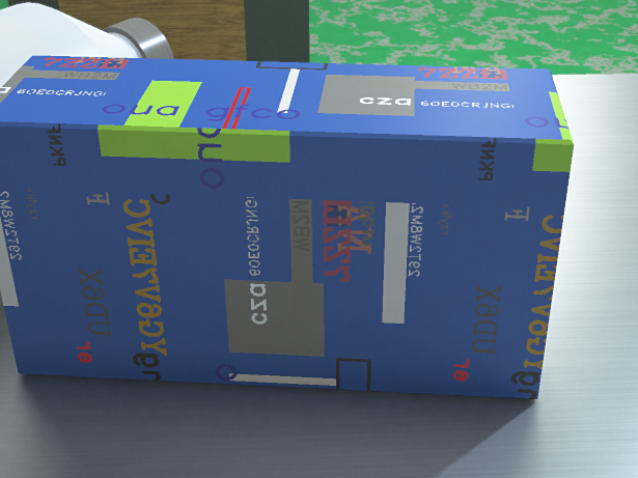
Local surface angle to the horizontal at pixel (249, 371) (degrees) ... 90
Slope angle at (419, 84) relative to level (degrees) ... 0
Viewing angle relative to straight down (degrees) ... 59
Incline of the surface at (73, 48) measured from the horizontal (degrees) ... 44
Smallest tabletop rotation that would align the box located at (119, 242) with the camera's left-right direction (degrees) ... 5
